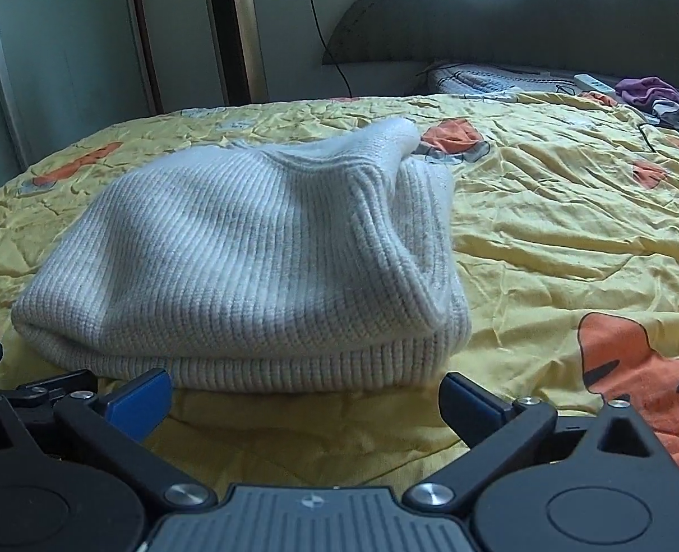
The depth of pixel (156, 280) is 18.9 cm.
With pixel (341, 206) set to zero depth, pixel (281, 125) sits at 42.0 cm.
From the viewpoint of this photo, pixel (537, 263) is 25.7 cm away.
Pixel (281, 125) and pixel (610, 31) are 146.4 cm apart.
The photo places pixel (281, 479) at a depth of 15.5 cm.
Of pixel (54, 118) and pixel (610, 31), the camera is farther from pixel (610, 31).
